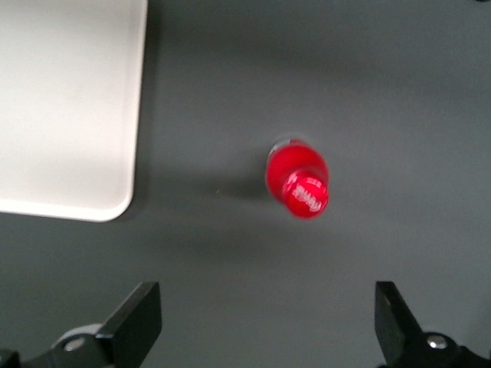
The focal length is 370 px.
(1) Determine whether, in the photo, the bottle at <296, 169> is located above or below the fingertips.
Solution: above
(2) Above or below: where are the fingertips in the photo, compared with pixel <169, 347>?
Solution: above
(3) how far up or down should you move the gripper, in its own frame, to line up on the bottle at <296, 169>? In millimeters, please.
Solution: up 37
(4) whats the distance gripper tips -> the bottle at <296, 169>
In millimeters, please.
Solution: 106
